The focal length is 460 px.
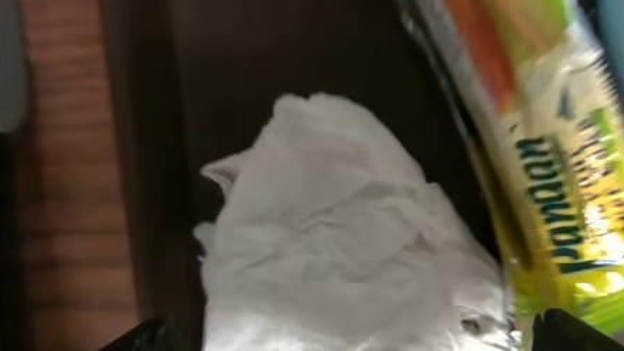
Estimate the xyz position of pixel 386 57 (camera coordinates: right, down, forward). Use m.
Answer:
(0.022, -0.035, 0.133)

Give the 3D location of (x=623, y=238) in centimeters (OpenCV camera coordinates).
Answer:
(8.4, 1.7, 11.7)

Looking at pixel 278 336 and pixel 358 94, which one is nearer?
pixel 278 336

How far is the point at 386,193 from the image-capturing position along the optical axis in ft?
0.368

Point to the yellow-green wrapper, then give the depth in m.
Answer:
(531, 133), 0.117 m

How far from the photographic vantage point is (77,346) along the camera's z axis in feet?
0.471

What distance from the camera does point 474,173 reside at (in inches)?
5.15

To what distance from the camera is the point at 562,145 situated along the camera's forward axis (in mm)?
116

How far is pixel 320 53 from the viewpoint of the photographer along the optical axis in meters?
0.135

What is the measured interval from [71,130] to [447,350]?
12.5cm

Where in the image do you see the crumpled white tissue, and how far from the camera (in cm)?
(347, 275), 11.1 cm

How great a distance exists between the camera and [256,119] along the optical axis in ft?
0.448

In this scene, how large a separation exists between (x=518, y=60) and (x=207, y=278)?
9.7 centimetres

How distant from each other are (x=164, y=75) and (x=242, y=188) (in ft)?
0.154

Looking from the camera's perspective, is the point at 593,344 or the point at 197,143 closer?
the point at 593,344

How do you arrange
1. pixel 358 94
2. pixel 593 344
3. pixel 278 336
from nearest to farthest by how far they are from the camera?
pixel 593 344
pixel 278 336
pixel 358 94

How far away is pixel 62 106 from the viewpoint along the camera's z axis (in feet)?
0.472

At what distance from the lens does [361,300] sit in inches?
4.35

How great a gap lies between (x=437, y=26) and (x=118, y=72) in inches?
3.55
